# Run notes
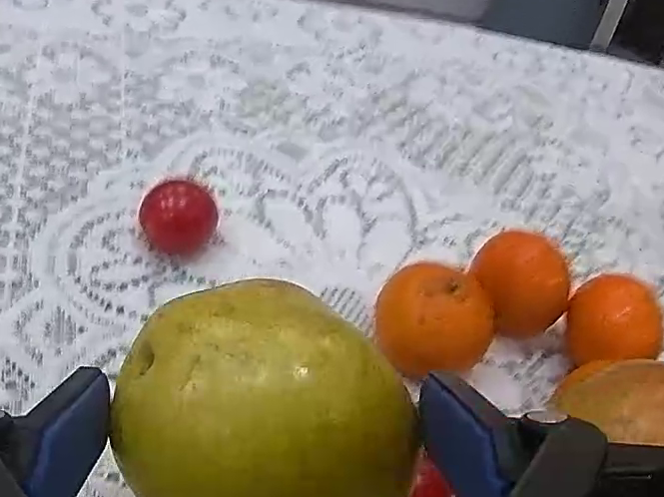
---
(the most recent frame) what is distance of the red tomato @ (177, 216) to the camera 29.1 cm
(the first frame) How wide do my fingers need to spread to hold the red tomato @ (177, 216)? 3.3 cm
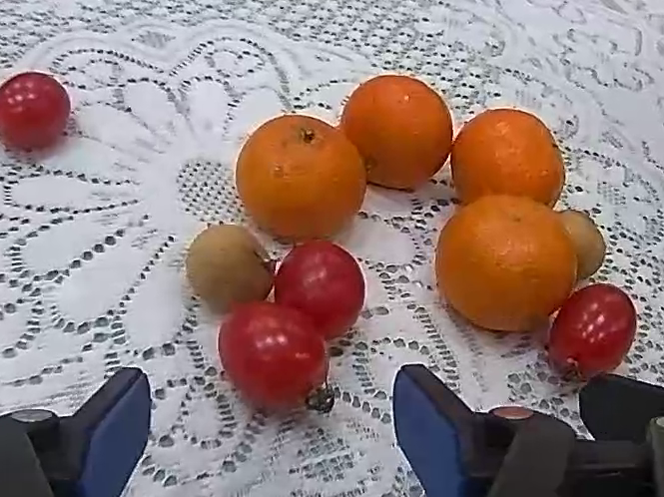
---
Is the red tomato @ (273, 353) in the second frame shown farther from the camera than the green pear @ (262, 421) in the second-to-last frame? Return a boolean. True
